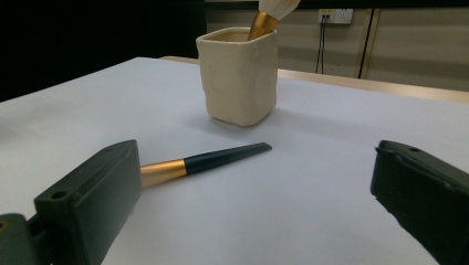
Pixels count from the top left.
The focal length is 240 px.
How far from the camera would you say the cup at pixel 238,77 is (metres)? 0.270 m
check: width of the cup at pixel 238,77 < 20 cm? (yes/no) yes
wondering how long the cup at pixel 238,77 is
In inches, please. 5.4 in
